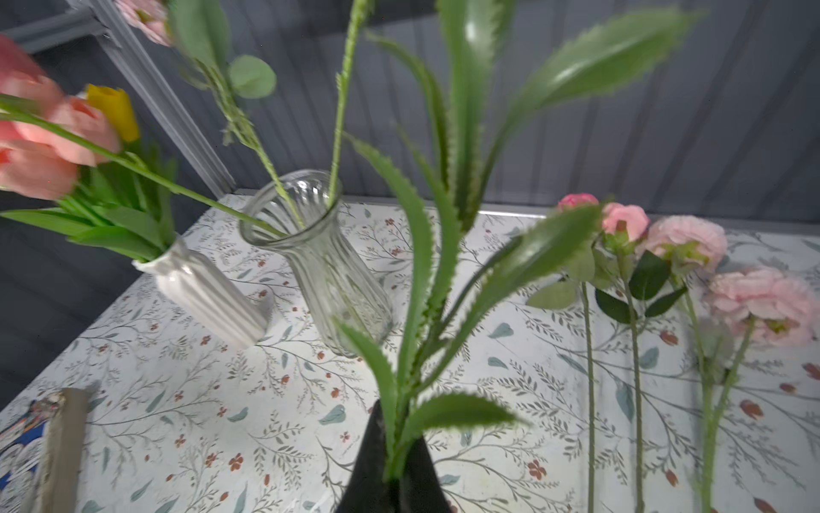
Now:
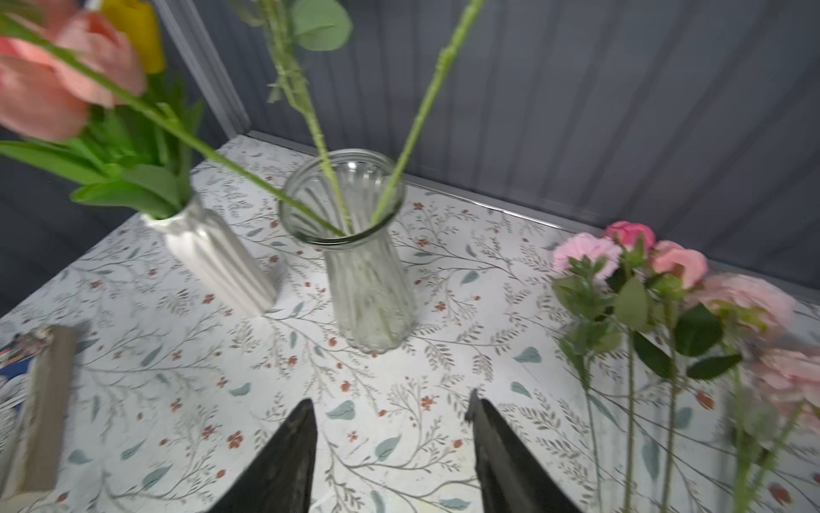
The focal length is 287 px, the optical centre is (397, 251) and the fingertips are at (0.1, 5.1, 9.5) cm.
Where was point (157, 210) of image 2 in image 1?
[144, 253]
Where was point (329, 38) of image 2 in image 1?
[262, 86]
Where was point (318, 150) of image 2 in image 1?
[271, 176]
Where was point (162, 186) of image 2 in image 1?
[145, 229]
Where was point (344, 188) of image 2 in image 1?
[298, 205]
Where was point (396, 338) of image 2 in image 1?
[376, 339]
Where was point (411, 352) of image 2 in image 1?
[393, 350]
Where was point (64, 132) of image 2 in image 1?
[59, 190]
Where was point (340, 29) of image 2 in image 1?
[268, 78]
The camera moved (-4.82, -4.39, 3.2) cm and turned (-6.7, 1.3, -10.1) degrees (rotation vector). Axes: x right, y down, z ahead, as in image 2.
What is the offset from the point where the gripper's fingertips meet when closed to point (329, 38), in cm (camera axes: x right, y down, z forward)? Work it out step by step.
Same point in image 1: (262, 86)
Lens distortion: small
Without the rotation = (262, 86) rotated by (6.7, -1.3, 10.1) degrees = (279, 11)
Disparity in x = 279 − 329 = -50 px
Pixels from centre = 279 − 397 = -118 px
Depth = (focal length × move right − pixels from centre × move ahead) / disparity = (287 × (-4.82) − (-118) × 3.2) / (-50) = (-1383.34 − (-377.6)) / (-50) = -1005.74 / (-50) = 20.1 cm
Right of the camera ≈ -4.7 cm
Down from the camera ≈ -13.9 cm
Offset = (right, down, depth) − fingertips = (-4.7, -13.9, 20.1) − (0.1, 5.1, 9.5) = (-4.8, -19.0, 10.6) cm
Between the fingers? no
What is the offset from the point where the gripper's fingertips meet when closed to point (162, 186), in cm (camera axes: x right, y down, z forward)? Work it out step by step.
Same point in image 1: (145, 229)
Lens distortion: small
Without the rotation = (145, 229) rotated by (6.7, -1.3, 10.1) degrees = (138, 147)
Disparity in y = 147 − 186 = -39 px
Pixels from centre = 147 − 251 = -104 px
Depth = (focal length × move down − pixels from centre × move ahead) / disparity = (287 × (-4.39) − (-104) × 3.2) / (-39) = (-1259.93 − (-332.8)) / (-39) = -927.13 / (-39) = 23.8 cm
Right of the camera ≈ -19.5 cm
Down from the camera ≈ -5.0 cm
Offset = (right, down, depth) − fingertips = (-19.5, -5.0, 23.8) − (0.1, 5.1, 9.5) = (-19.6, -10.1, 14.3) cm
Between the fingers? no
